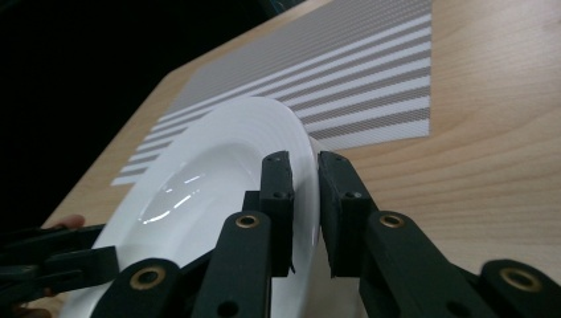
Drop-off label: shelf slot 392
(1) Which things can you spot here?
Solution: White plate, striped mat, table, black gripper, part of a hand
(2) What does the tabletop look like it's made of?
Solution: It looks like light-coloured wood.
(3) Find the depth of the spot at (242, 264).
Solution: Roughly 0.055 metres
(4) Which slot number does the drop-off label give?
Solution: The label gives slot 392.
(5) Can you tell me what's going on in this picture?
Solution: A black gripper is holding the rim of a white plate, tilted up over a wooden table with a striped mat on it.
